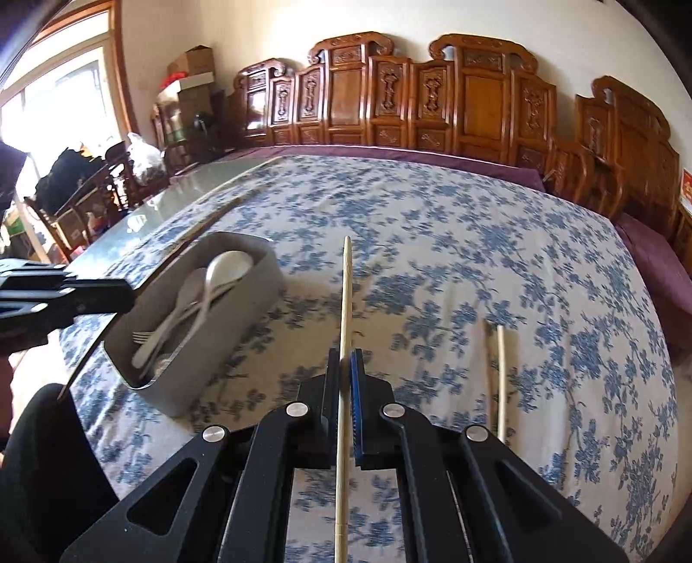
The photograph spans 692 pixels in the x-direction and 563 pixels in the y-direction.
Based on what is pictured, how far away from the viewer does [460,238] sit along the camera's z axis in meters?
0.34

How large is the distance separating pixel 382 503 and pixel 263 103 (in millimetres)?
1982

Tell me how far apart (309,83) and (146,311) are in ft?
5.15

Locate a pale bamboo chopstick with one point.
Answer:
(346, 295)

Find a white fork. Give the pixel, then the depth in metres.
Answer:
[141, 337], 0.236 metres

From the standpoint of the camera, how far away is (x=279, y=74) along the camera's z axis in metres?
1.24

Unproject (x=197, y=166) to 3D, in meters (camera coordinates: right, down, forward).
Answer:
(-0.950, -0.806, 1.387)

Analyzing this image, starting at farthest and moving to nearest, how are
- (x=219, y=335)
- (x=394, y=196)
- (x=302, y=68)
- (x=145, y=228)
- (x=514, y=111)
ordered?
(x=302, y=68) > (x=514, y=111) > (x=145, y=228) > (x=394, y=196) > (x=219, y=335)

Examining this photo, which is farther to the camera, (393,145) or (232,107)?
(232,107)

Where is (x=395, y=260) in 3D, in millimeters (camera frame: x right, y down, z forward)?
(63, -39, 320)

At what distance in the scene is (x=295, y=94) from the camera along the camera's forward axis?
4.186 ft

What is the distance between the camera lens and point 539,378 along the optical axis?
0.18 meters

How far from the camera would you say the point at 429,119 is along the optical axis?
101.8 centimetres

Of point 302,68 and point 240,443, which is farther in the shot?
point 302,68

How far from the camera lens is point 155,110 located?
126.0 centimetres

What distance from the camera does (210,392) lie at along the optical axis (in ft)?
0.69

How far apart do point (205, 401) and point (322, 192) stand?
1.395ft

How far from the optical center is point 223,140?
1.64m

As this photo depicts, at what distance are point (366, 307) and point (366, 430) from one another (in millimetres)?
198
